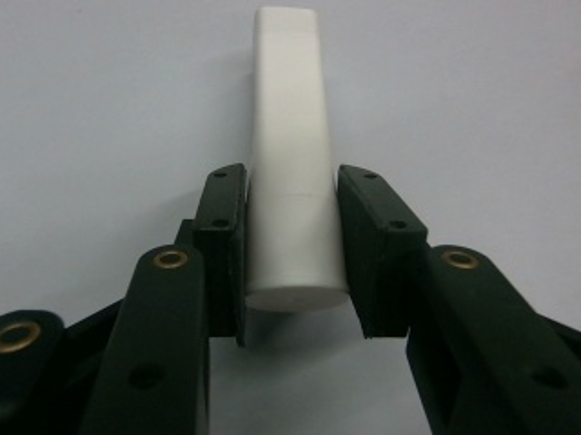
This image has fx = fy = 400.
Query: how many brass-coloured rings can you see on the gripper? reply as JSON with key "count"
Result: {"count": 3}
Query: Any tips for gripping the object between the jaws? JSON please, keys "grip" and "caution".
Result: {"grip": "close both jaws evenly on its long sides, with moderate force", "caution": "the surface looks smooth, so check for slipping before lifting"}
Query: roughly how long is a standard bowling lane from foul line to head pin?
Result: About 18 m (60 ft)
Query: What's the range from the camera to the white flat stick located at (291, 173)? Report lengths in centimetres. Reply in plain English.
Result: By my estimate, the white flat stick located at (291, 173) is 9.0 cm from the camera.
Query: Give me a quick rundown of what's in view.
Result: A smooth, long white object sits between the two black jaws of a gripper, pointing away from the camera. The surface behind it is plain and light grey, with nothing else on it.
